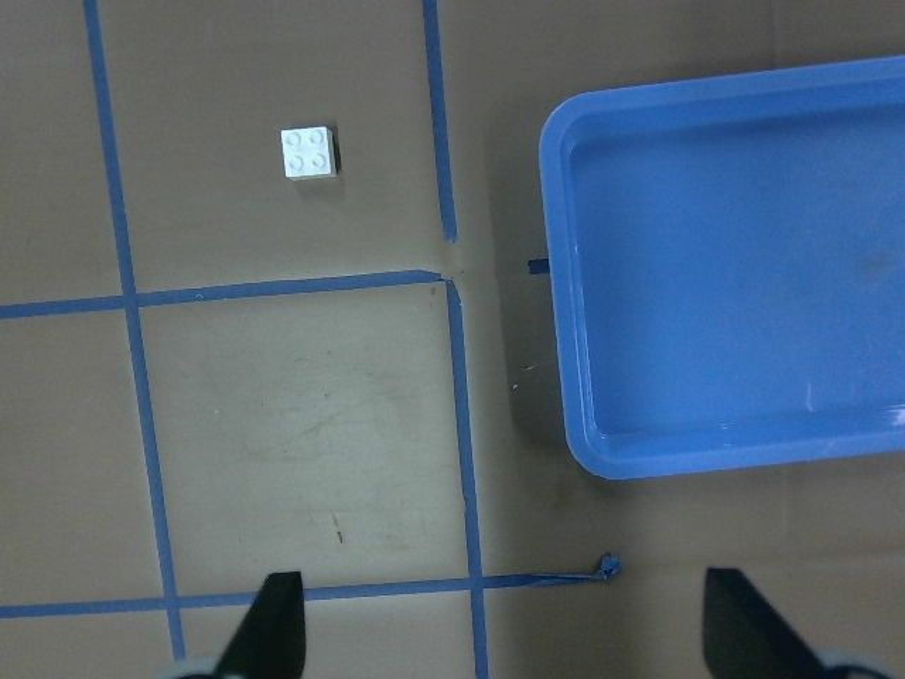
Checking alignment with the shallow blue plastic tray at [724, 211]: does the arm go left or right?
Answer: right
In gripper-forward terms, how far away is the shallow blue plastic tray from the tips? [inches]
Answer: 12.6
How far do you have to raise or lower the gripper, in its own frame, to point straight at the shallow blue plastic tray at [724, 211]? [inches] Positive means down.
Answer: -4.6
